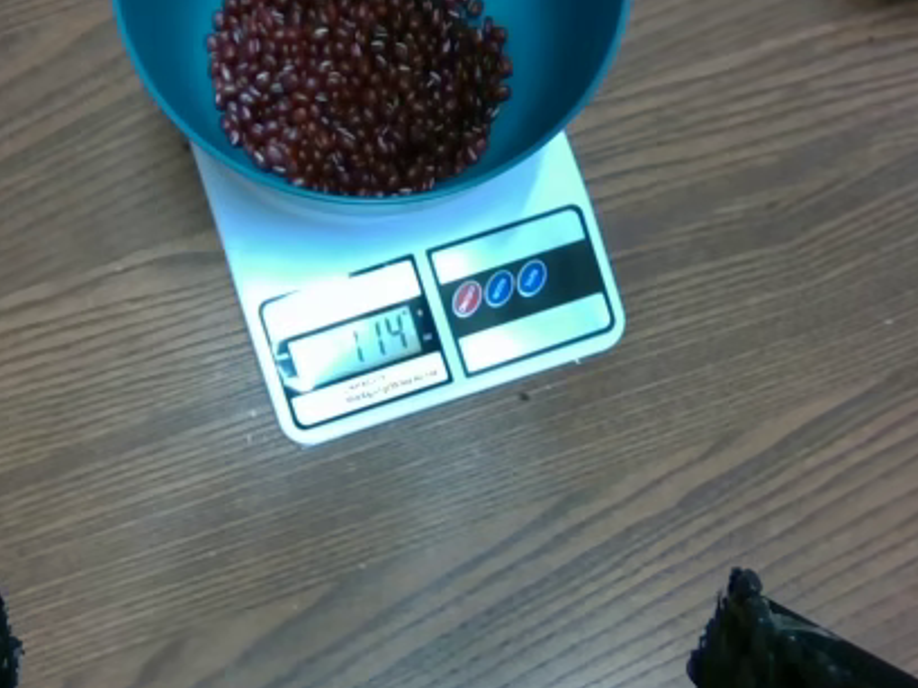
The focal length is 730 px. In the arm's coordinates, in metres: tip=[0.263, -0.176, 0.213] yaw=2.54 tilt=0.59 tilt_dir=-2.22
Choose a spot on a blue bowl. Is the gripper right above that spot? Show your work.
Blue bowl: pixel (556, 3)
Going straight down, the gripper lands at: (352, 515)
Gap right in the image ≈ 0.073 m
Gap up in the image ≈ 0.193 m
Image right, in the arm's axes = (cos(yaw), sin(yaw)) = (cos(2.54), sin(2.54)) = (-0.824, 0.566)
Image up, in the arm's axes = (-sin(yaw), cos(yaw)) = (-0.566, -0.824)
Move = gap right × image right + gap up × image up = 0.073 × (-0.824, 0.566) + 0.193 × (-0.566, -0.824) = (-0.169, -0.118) m
Goal = tip + move = (0.263, -0.176) + (-0.169, -0.118) = (0.094, -0.294) m
Length of the move = √((-0.169)² + (-0.118)²) = 0.206 m
Lined up (within 0.02 m)? 0.206 ≥ 0.02, so no
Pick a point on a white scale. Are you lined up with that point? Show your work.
White scale: pixel (421, 302)
Going straight down, the gripper lands at: (352, 515)
Gap right in the image ≈ 0.027 m
Gap up in the image ≈ 0.089 m
Image right, in the arm's axes = (cos(yaw), sin(yaw)) = (cos(2.54), sin(2.54)) = (-0.824, 0.566)
Image up, in the arm's axes = (-sin(yaw), cos(yaw)) = (-0.566, -0.824)
Move = gap right × image right + gap up × image up = 0.027 × (-0.824, 0.566) + 0.089 × (-0.566, -0.824) = (-0.073, -0.058) m
Goal = tip + move = (0.263, -0.176) + (-0.073, -0.058) = (0.190, -0.234) m
Length of the move = √((-0.073)² + (-0.058)²) = 0.093 m
Lined up (within 0.02 m)? 0.093 ≥ 0.02, so no
